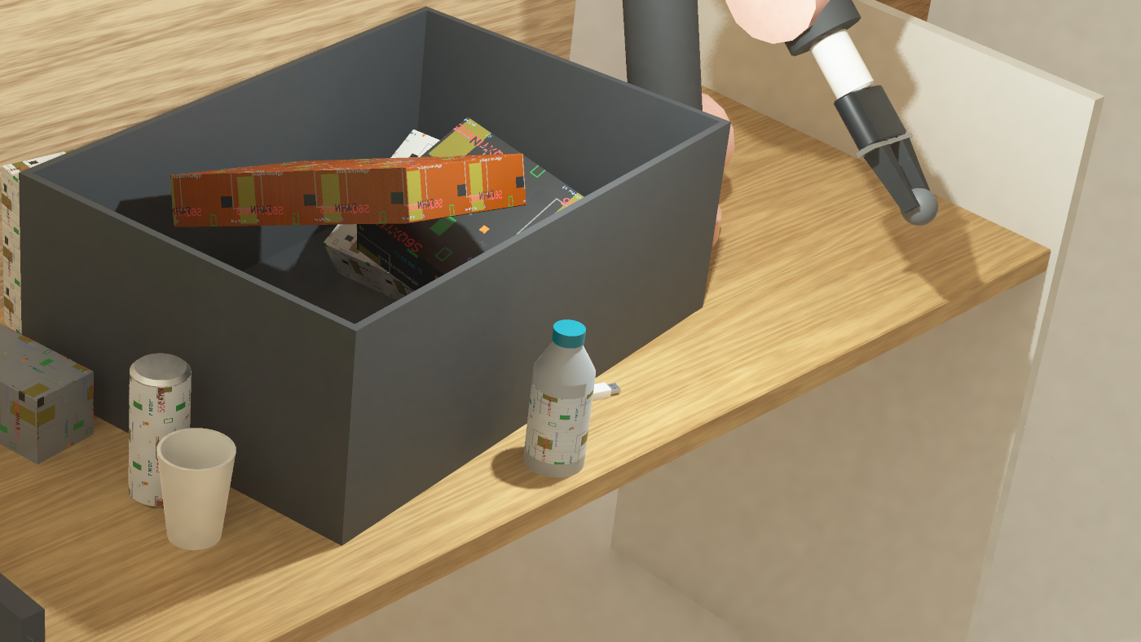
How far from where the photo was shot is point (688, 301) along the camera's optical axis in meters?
2.423

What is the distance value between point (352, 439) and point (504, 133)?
64.7 cm

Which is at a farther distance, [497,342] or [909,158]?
[909,158]

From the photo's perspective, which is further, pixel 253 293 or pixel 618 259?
pixel 618 259

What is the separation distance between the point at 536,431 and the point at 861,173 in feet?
2.679

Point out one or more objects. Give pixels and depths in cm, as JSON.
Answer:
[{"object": "box", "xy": [349, 191], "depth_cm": 207.7}, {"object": "bottle", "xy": [560, 404], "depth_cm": 210.4}]

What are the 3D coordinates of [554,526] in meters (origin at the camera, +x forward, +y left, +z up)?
(3.409, 0.024, -0.307)

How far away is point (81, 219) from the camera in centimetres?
206.2

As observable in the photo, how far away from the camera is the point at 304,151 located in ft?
7.973

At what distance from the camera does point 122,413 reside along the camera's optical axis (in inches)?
83.79

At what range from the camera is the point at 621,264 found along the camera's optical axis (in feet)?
7.425

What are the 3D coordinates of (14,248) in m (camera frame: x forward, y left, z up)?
(2.217, 0.539, 0.070)

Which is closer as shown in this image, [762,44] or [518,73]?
[518,73]

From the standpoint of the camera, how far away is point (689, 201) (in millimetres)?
2338

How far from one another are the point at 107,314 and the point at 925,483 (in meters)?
1.218

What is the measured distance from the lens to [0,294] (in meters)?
2.586

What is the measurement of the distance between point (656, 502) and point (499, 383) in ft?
3.824

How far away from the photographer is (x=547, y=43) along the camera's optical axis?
3110 millimetres
